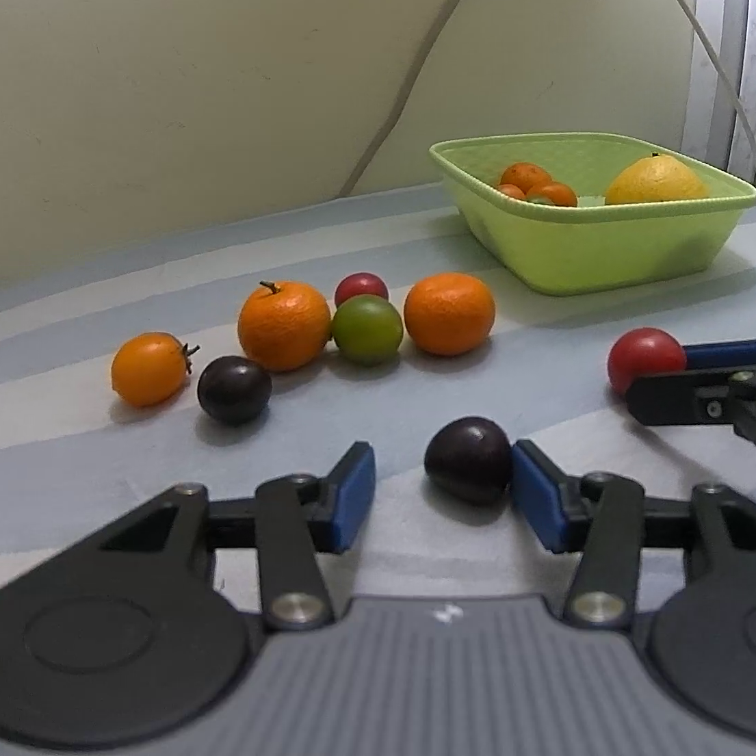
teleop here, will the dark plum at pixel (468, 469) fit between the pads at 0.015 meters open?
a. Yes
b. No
b
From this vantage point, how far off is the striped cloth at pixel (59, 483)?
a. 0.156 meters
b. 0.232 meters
a
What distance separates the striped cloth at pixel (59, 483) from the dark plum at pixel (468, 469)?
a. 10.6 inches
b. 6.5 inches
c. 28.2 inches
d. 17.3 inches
b
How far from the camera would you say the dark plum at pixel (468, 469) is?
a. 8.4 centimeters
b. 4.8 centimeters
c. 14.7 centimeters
c
